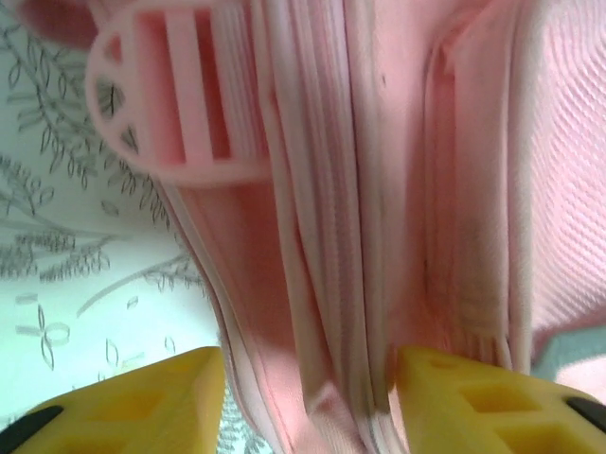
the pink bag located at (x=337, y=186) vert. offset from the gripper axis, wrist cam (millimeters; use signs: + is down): -47
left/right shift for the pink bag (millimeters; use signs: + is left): -5
